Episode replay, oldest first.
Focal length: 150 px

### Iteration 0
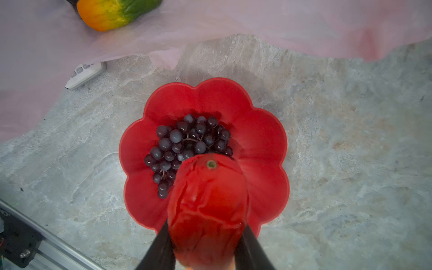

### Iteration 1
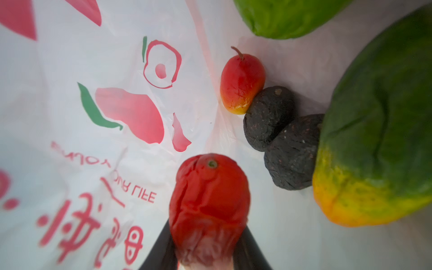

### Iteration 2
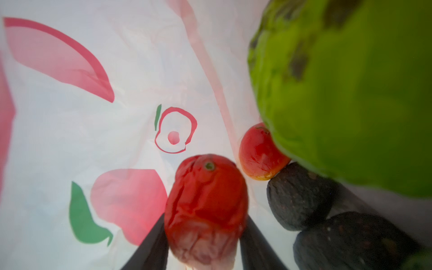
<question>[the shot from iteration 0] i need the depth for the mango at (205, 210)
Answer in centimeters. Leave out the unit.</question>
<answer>6.7</answer>
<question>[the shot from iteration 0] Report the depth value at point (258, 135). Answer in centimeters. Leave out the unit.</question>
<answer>23.2</answer>
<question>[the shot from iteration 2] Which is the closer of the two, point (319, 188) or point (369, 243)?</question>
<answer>point (369, 243)</answer>
